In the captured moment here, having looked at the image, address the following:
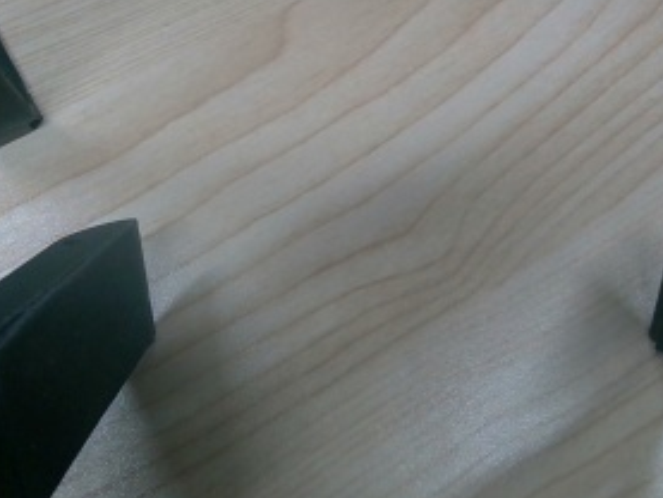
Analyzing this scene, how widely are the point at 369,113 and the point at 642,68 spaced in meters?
0.084

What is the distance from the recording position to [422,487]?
11.0 cm

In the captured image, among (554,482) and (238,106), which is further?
(238,106)

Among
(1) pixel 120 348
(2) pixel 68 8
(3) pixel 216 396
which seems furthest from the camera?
(2) pixel 68 8

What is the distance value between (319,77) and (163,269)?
2.74 inches

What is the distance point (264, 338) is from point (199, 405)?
2.0cm

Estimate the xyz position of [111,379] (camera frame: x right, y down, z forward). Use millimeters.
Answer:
(-36, 21, 87)

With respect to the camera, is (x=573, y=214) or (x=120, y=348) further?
(x=573, y=214)

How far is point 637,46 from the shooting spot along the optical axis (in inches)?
6.00

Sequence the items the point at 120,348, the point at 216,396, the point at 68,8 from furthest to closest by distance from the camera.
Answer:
the point at 68,8
the point at 216,396
the point at 120,348

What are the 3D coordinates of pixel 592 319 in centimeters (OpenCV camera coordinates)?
(6.3, 1.7, 12.2)

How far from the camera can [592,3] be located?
15.9 cm

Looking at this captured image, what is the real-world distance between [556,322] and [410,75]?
8.0 cm

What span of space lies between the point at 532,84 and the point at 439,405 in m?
0.096

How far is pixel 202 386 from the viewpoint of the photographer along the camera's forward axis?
0.119 meters

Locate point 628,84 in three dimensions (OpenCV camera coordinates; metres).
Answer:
(0.088, -0.048, 0.147)

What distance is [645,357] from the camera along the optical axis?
11.8 centimetres

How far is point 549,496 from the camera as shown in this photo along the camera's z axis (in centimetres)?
10.8

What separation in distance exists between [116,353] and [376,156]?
0.083 m

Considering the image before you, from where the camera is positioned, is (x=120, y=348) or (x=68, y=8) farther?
(x=68, y=8)

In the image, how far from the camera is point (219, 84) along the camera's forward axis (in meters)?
0.151

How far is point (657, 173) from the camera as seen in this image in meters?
0.136

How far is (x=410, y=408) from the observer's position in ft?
0.381
